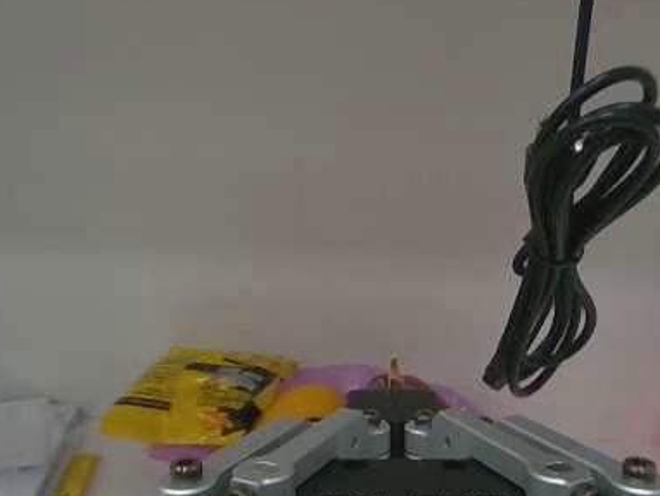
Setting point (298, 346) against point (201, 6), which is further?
point (298, 346)

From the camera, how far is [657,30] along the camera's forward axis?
430mm

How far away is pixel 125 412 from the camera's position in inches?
16.06

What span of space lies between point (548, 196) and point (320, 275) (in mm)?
305

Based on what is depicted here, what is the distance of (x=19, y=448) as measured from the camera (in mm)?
448

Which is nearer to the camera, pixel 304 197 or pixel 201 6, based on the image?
pixel 201 6

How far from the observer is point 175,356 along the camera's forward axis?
470 millimetres

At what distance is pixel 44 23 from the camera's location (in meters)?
0.446

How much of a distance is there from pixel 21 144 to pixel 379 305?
0.273 metres

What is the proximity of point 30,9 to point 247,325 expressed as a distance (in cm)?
25.8

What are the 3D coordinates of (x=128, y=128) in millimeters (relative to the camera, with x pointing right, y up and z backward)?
(-136, 81, -464)

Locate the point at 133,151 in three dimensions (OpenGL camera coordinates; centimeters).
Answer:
(-13.4, 6.7, -46.9)

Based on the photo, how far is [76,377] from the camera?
51.9 centimetres

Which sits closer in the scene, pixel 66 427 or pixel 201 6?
pixel 201 6

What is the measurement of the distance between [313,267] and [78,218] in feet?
0.556

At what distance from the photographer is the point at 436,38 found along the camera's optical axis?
438 mm

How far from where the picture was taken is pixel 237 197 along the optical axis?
475mm

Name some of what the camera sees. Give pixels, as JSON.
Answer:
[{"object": "dangling black cord", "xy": [572, 251]}]
